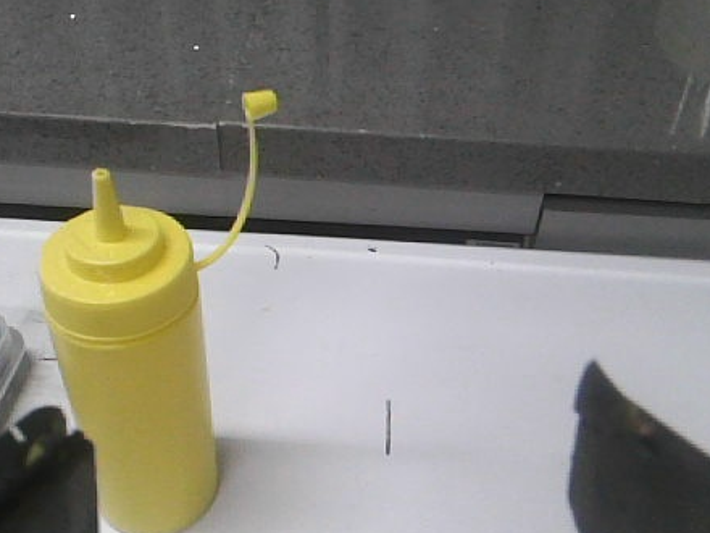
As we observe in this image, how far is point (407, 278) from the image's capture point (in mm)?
553

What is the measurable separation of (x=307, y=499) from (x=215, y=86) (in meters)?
0.294

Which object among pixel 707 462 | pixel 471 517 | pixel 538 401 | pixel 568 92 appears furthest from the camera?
pixel 568 92

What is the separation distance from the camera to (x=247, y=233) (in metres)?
0.582

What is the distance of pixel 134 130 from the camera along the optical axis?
1.703ft

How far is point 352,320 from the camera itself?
0.520 meters

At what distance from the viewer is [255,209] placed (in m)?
0.581

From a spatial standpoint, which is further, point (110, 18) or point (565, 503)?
point (110, 18)

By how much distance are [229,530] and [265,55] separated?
348mm

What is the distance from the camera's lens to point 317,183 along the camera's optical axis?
1.834 ft

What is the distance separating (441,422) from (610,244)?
0.210m

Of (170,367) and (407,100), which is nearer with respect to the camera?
(170,367)

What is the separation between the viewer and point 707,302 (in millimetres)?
552

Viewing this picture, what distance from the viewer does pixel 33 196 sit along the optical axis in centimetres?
57.0

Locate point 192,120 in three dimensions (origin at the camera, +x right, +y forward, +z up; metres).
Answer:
(-0.108, 0.519, 0.097)

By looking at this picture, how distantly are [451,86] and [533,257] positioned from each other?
0.136 meters

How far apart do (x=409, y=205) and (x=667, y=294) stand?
18.4 centimetres

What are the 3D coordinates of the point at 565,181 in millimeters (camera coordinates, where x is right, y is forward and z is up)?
(139, 535, 56)

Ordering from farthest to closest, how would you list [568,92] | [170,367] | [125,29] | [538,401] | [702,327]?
1. [125,29]
2. [568,92]
3. [702,327]
4. [538,401]
5. [170,367]

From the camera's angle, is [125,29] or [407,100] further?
[125,29]

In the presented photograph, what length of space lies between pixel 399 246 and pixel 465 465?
0.187 meters

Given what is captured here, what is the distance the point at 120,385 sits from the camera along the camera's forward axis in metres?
0.318

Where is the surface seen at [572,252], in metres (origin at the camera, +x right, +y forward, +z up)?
(0.158, 0.592, 0.010)
